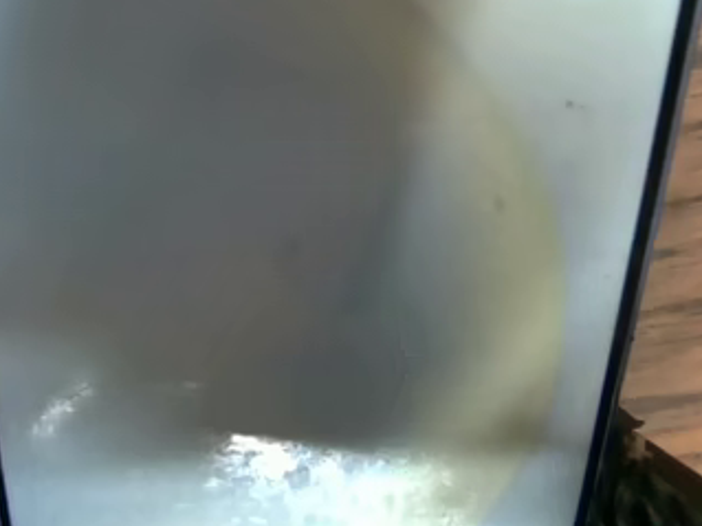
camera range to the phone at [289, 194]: 0.07 m.
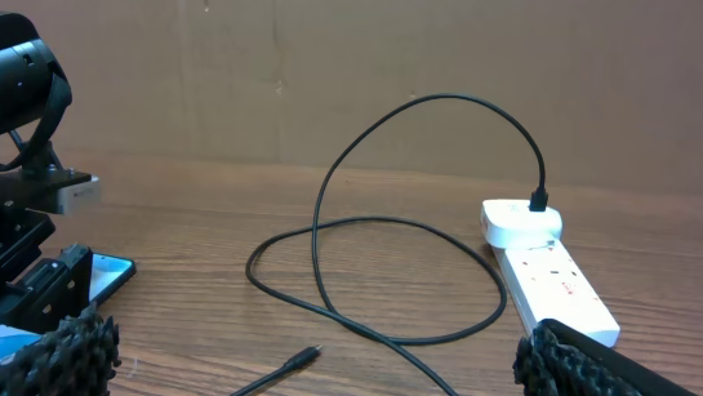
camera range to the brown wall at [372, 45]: 0.56 m.
